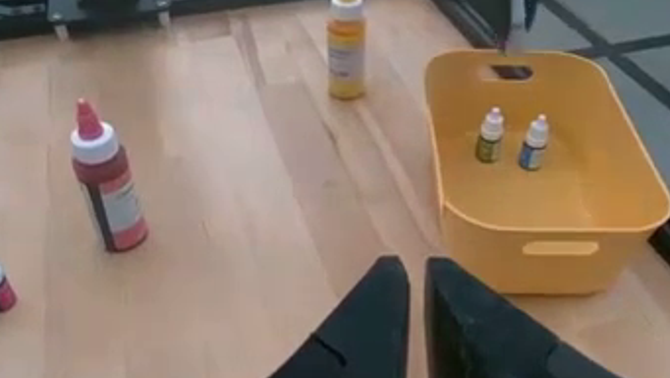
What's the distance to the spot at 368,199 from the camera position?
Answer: I'd estimate 0.511 m.
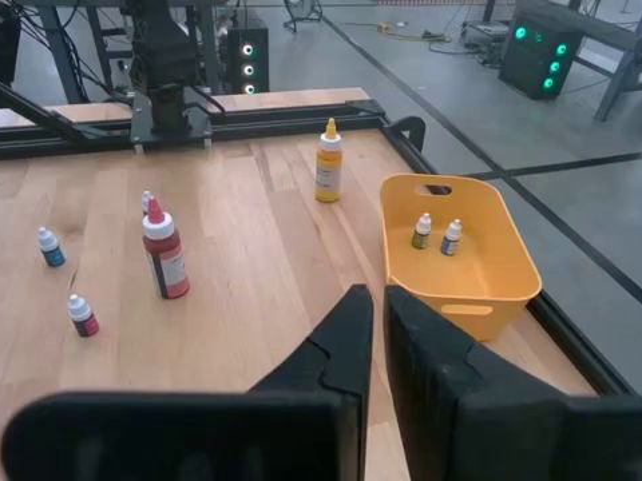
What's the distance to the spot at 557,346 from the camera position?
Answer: I'd estimate 0.444 m.
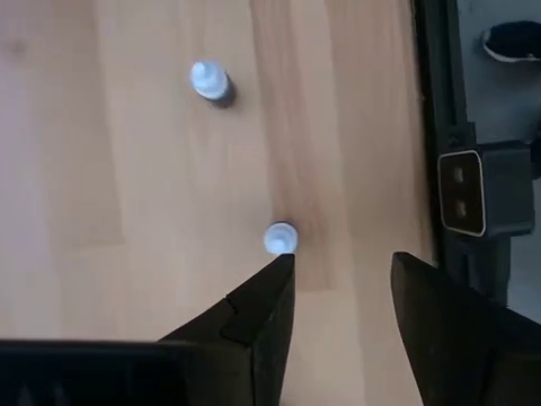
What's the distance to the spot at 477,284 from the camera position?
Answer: I'd estimate 0.202 m.
